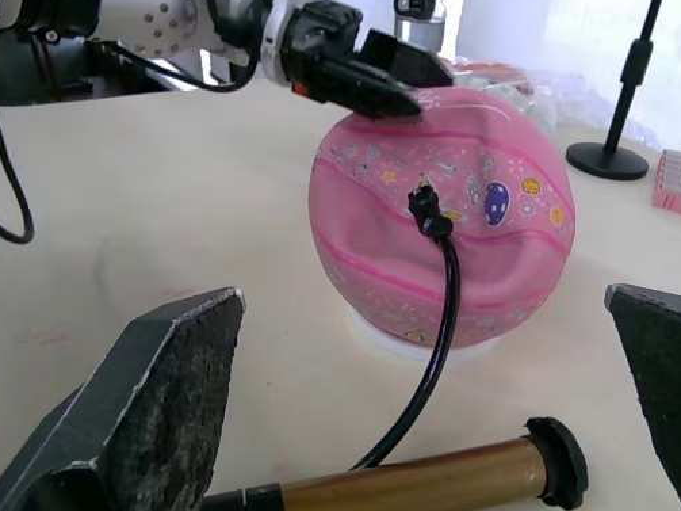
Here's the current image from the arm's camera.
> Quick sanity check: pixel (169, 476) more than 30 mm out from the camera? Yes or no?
Yes
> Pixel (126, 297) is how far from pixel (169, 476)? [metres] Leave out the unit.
0.355
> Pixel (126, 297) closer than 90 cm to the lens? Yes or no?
Yes
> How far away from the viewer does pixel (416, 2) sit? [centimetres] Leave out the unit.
81.0
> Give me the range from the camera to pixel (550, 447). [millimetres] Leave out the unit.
263
